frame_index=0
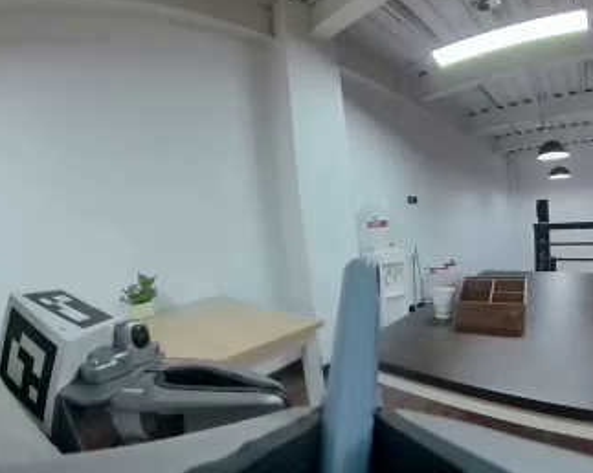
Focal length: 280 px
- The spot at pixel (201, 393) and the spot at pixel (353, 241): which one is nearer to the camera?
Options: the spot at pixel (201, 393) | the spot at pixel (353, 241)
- the spot at pixel (201, 393)
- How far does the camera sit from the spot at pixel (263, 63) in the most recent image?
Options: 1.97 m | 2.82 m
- 1.97 m
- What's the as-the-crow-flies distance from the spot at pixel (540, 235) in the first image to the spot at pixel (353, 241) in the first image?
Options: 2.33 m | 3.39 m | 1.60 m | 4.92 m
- 2.33 m
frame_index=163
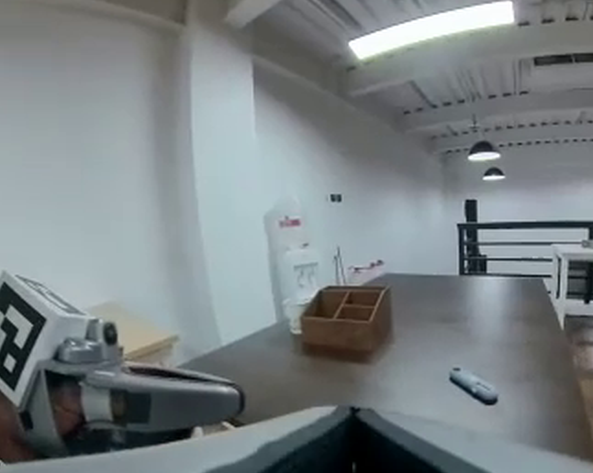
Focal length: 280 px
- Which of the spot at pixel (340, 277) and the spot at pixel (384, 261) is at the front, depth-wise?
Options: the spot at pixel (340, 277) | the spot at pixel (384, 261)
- the spot at pixel (340, 277)
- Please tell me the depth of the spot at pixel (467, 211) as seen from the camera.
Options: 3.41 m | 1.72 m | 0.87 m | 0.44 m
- 3.41 m
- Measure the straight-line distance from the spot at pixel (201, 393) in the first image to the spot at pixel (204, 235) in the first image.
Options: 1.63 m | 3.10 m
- 1.63 m
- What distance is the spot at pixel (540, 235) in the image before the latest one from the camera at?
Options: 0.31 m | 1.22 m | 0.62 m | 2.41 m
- 2.41 m
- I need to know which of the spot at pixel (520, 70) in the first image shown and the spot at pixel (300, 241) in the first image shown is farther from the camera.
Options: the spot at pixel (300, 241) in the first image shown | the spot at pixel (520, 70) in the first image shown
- the spot at pixel (520, 70) in the first image shown
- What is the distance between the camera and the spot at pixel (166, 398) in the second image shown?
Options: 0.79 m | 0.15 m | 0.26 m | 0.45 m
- 0.15 m
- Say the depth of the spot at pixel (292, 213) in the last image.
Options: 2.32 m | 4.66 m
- 2.32 m
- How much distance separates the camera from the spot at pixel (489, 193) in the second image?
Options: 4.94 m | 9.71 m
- 4.94 m
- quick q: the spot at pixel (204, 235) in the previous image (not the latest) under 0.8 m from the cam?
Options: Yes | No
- No
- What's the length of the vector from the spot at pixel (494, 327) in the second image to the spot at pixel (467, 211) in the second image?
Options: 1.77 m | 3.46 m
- 3.46 m
